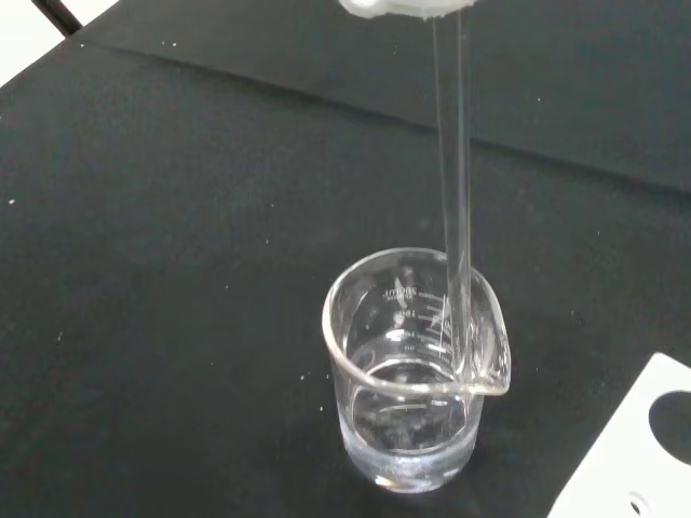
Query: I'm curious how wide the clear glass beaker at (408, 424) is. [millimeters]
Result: It measures about 69 mm.
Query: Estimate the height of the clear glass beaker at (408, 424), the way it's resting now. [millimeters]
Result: It stands 96 mm high.
